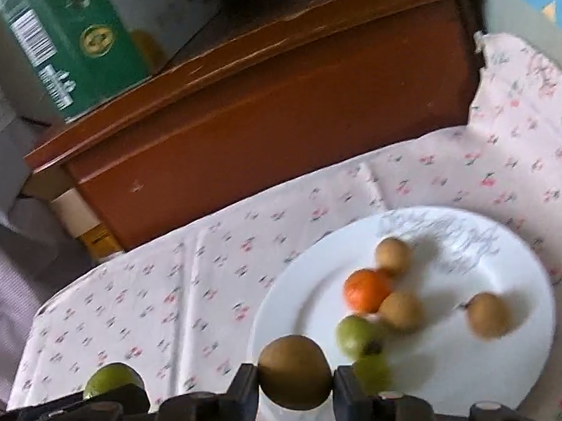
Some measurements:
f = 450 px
If this photo were flipped top-to-bottom, on which side of centre would the white plate at (464, 255) be: left or right? -> right
To get the white plate at (464, 255) centred in the shot as soon as possible, should the camera turn left or right? -> right
